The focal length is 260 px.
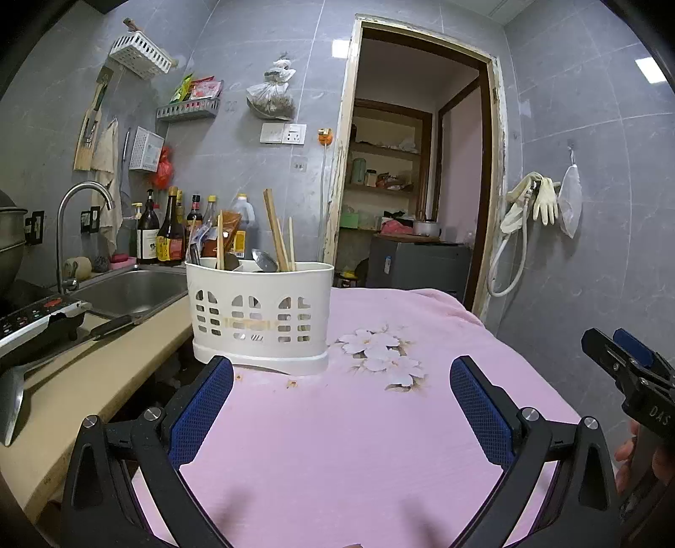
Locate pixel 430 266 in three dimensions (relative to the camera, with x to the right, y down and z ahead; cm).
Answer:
(50.2, -10.1, 136.7)

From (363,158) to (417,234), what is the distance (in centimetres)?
99.0

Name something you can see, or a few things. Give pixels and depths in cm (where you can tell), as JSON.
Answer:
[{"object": "steel sink", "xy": [127, 291], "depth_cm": 60.6}, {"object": "counter", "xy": [85, 380]}, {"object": "tap", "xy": [60, 232]}, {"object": "doorway", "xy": [414, 190], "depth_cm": 216.7}, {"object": "pink flowered cloth", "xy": [338, 443], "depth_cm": 19.3}, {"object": "induction cooker", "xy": [38, 316]}]

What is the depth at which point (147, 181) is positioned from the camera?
0.74 m

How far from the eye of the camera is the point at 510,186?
0.92 m

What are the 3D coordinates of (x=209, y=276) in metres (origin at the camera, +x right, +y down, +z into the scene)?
(-0.145, -0.009, 0.265)

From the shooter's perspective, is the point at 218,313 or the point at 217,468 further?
the point at 218,313

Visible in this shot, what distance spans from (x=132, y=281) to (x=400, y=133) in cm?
235.7

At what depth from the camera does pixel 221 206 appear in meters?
0.89

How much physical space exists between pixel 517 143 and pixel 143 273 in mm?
1600

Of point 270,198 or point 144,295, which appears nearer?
point 270,198

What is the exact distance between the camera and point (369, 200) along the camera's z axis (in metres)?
2.20

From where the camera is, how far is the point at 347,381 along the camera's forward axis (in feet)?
0.96

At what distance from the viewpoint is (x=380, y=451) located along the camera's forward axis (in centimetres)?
18.6

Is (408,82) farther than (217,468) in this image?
Yes

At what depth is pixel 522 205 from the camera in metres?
0.82

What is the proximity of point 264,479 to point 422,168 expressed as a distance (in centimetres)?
236.8

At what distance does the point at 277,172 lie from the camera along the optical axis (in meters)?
0.88
